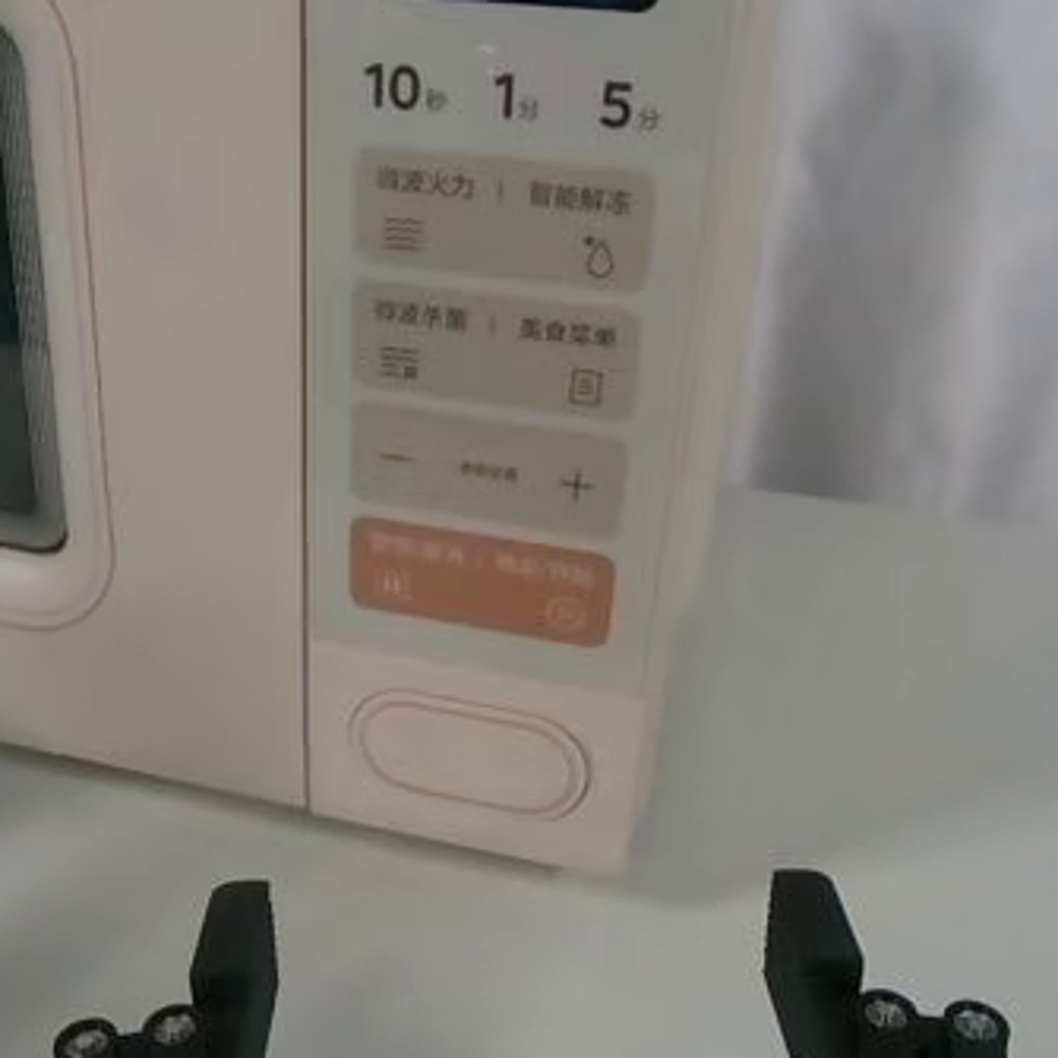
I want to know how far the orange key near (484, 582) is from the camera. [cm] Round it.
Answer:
The camera is 27 cm from the orange key near (484, 582).
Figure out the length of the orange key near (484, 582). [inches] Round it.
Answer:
I'd say 2 in.
